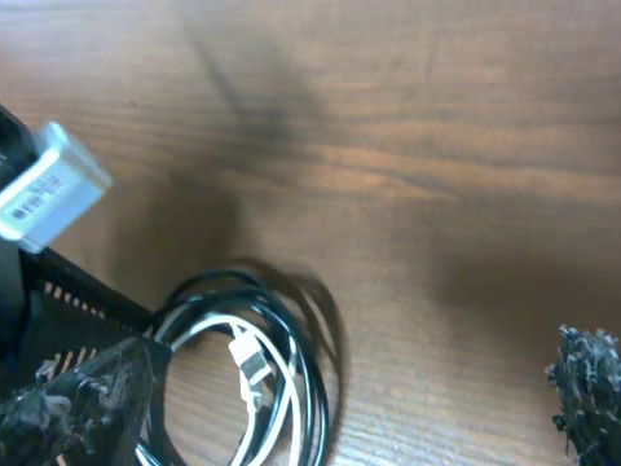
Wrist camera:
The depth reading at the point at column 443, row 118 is 237 mm.
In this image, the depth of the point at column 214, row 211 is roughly 283 mm.
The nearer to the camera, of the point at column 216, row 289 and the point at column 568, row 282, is the point at column 568, row 282.
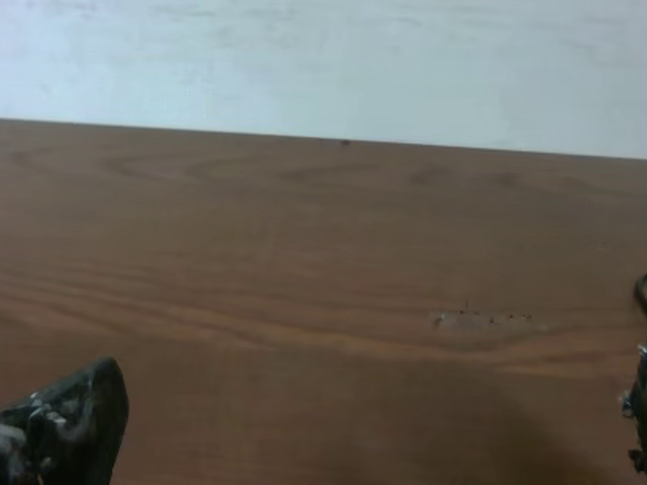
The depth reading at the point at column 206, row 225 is 454 mm.
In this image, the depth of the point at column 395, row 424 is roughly 279 mm.
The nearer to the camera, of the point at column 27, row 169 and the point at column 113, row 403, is the point at column 113, row 403.
